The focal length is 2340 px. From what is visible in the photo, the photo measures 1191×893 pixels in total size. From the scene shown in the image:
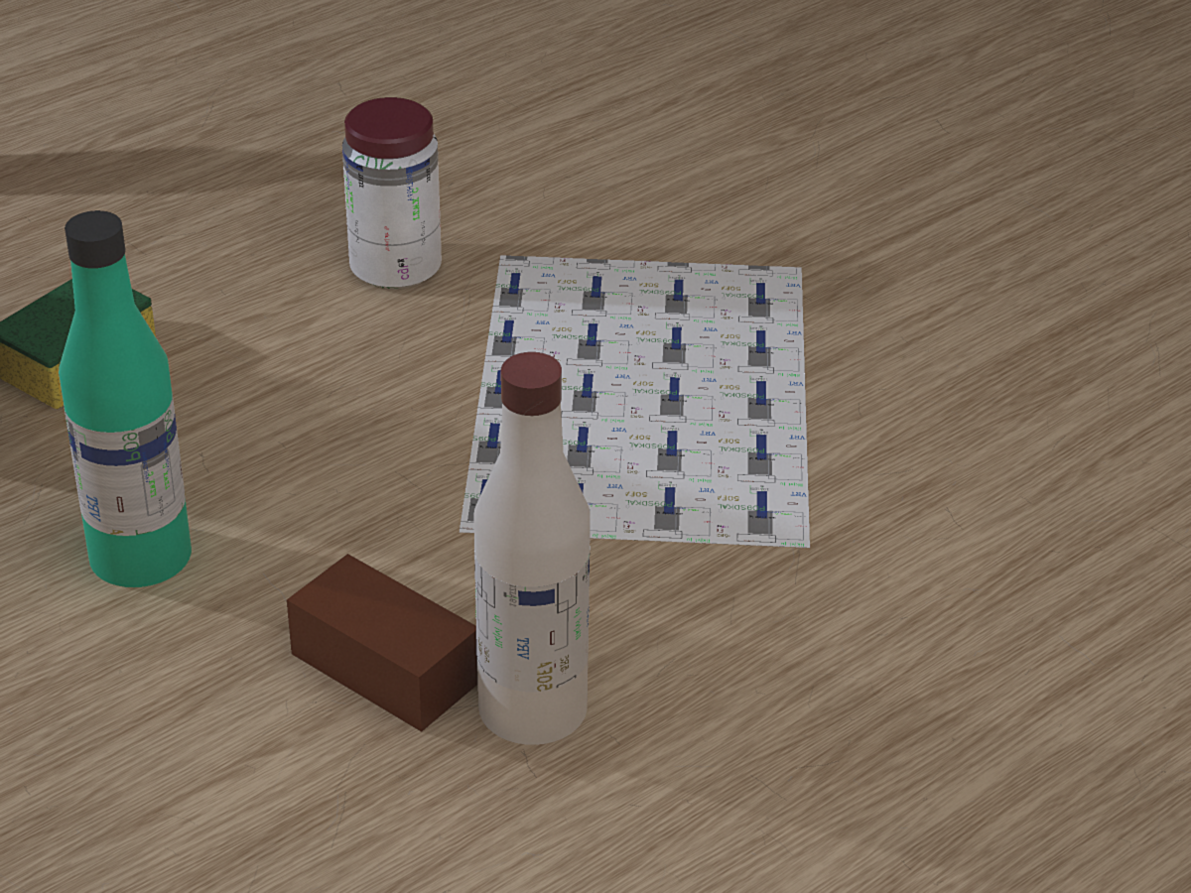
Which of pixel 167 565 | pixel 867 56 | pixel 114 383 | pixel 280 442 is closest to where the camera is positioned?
pixel 114 383

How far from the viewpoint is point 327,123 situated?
69.82 inches

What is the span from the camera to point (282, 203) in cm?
168.5

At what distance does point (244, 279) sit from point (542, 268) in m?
0.205

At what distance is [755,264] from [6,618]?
0.581 m

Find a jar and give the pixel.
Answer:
(392, 192)

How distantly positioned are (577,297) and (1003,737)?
47.6 centimetres

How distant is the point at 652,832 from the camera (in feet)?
4.004

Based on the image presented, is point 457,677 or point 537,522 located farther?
point 457,677

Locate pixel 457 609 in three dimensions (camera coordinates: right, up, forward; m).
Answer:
(-0.080, -0.094, 1.352)

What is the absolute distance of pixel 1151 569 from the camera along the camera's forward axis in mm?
1388

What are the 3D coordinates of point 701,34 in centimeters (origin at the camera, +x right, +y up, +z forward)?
(8.5, 33.3, 189.0)

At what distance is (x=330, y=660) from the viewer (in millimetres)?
1298

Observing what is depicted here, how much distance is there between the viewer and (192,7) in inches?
75.34

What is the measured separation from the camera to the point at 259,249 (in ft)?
5.378

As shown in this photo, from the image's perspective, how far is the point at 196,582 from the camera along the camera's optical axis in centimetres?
136.7

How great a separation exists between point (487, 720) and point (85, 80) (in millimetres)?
773

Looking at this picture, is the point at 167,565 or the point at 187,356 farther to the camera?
the point at 187,356
